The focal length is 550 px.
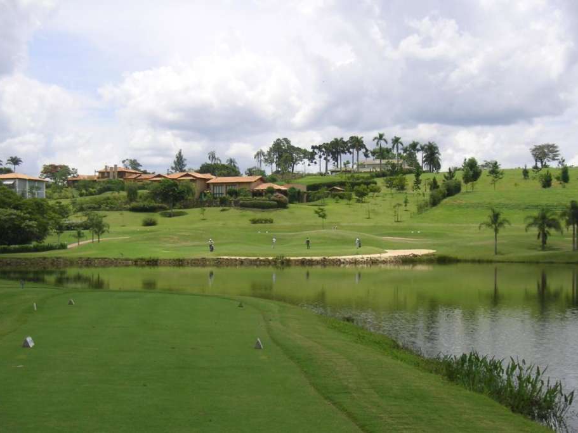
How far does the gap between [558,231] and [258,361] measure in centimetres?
6361

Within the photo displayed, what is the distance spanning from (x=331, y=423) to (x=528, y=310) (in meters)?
23.3

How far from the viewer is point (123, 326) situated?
18.9 m

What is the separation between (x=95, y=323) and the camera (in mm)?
19183

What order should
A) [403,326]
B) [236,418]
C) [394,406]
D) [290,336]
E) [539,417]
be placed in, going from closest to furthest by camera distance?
[236,418]
[394,406]
[539,417]
[290,336]
[403,326]

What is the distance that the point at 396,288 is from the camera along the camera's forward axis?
3969cm

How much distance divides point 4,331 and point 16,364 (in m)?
5.18

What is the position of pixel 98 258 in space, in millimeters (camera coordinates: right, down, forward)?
(-21422, 4705, 61680)

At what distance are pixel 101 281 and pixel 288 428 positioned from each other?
3954 centimetres

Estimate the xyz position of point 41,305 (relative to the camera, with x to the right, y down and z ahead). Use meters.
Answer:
(-10.59, 3.83, 23.54)

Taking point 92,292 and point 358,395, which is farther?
point 92,292

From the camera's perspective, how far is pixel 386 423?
10484 millimetres

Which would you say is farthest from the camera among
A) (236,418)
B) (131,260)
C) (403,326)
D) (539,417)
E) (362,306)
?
(131,260)

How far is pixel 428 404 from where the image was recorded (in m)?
12.2

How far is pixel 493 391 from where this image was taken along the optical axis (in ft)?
50.3

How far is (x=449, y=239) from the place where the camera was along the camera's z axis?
7622 centimetres

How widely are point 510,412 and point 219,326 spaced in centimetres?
1024

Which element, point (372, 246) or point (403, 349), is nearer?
point (403, 349)

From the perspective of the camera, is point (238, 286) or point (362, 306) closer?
point (362, 306)

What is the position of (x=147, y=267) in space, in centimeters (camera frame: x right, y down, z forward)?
(-1511, 543, 5869)

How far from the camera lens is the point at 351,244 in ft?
242

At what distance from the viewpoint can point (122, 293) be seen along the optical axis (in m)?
28.8

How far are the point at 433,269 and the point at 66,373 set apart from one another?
152ft
